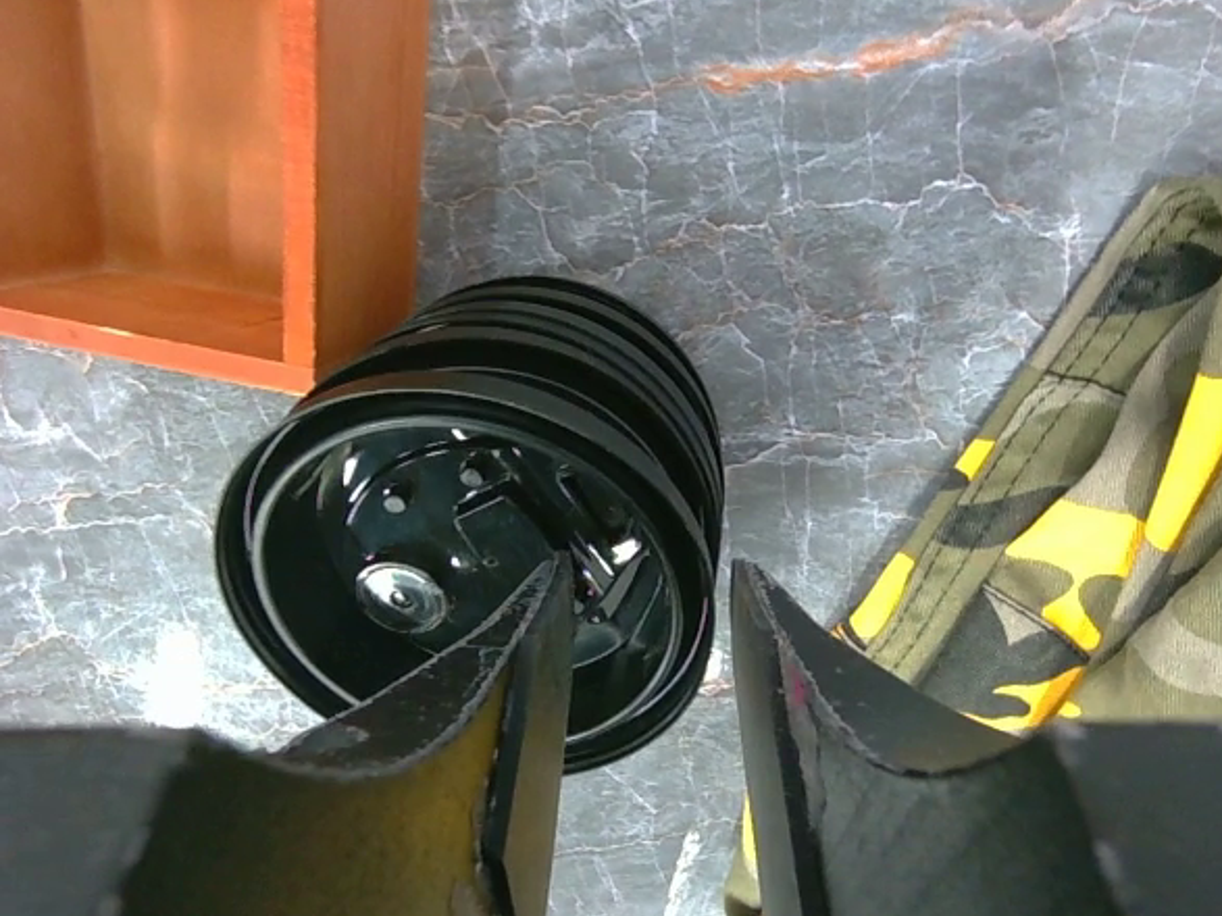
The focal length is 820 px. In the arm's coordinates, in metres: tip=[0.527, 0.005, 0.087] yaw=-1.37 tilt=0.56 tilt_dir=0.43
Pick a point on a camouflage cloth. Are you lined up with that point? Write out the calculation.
Camouflage cloth: at (1121, 552)
Where the gripper would land: (651, 579)
Offset right in the picture ~ 0.105 m
Offset up in the picture ~ -0.015 m (as if seen from straight overhead; perspective puts the point's pixel above the landing spot)
Picture right, in the arm's axes = (cos(yaw), sin(yaw)) = (cos(-1.37), sin(-1.37)) = (0.199, -0.980)
Picture up, in the arm's axes = (-sin(yaw), cos(yaw)) = (0.980, 0.199)
Move = offset right * picture right + offset up * picture up = 0.105 * (0.199, -0.980) + (-0.015) * (0.980, 0.199) = (0.006, -0.106) m
Target = tip + move = (0.527, 0.005) + (0.006, -0.106) = (0.533, -0.101) m
Distance to move = sqrt(0.006**2 + (-0.106)**2) = 0.106 m
Lined up (within 0.02 m)? 0.106 >= 0.02, so no
